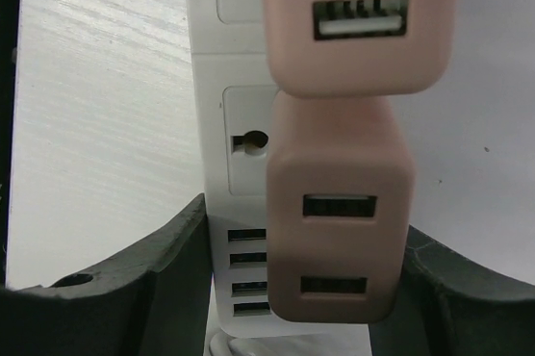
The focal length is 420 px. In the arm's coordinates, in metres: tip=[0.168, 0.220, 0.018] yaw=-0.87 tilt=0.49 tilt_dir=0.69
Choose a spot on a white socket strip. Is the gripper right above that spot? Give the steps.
White socket strip: at (238, 83)
Going straight down, the gripper lands at: (286, 199)
Error right in the image ~ -0.012 m
Error up in the image ~ 0.048 m
Image right, in the arm's axes = (cos(yaw), sin(yaw)) = (cos(-0.87), sin(-0.87)) = (0.645, -0.764)
Image up, in the arm's axes = (-sin(yaw), cos(yaw)) = (0.764, 0.645)
Move = error right * image right + error up * image up = -0.012 * (0.645, -0.764) + 0.048 * (0.764, 0.645) = (0.029, 0.040) m
Goal = tip + move = (0.168, 0.220) + (0.029, 0.040) = (0.197, 0.260) m
Distance to move = sqrt(0.029**2 + 0.040**2) = 0.049 m
Lined up (within 0.02 m)? 0.049 >= 0.02, so no
